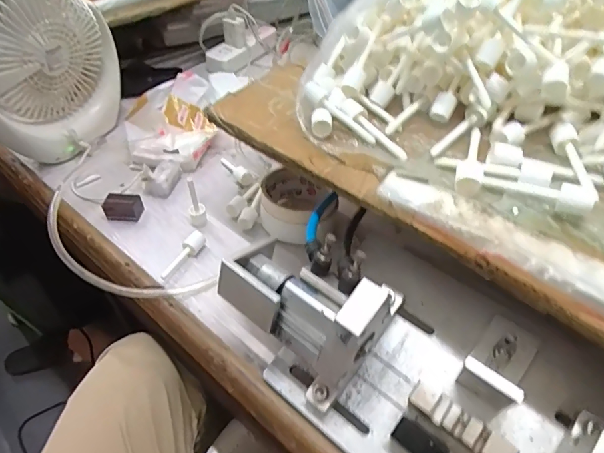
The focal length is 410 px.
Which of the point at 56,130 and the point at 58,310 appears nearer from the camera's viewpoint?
the point at 56,130

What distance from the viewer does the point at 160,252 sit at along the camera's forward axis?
45.8 cm

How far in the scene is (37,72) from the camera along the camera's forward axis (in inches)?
19.56

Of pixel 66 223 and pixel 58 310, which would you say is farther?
pixel 58 310

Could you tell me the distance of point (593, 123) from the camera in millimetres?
346

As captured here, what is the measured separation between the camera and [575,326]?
0.244m

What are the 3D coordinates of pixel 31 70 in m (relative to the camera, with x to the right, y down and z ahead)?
(-0.325, -0.187, 0.495)

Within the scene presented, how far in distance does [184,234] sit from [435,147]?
0.281 meters

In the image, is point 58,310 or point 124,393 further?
point 58,310

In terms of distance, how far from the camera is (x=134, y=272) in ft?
1.414

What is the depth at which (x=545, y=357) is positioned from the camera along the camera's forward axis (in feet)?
1.000

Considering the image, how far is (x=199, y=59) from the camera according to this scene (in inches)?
30.76

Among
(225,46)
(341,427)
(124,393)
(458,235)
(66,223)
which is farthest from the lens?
(225,46)

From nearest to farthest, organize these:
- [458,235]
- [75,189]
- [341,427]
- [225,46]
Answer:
[458,235] < [341,427] < [75,189] < [225,46]

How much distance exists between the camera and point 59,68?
0.524 metres

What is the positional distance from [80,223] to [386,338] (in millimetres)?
355

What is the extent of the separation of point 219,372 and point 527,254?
0.264m

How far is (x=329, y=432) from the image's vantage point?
313 mm

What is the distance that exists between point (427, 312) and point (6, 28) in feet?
1.695

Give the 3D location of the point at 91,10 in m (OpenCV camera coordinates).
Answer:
(-0.268, -0.275, 0.527)

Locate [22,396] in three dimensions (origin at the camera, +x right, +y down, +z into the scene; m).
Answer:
(-0.771, 0.469, 1.137)

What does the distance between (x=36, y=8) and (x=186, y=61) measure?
0.918ft

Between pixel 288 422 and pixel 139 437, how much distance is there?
161mm
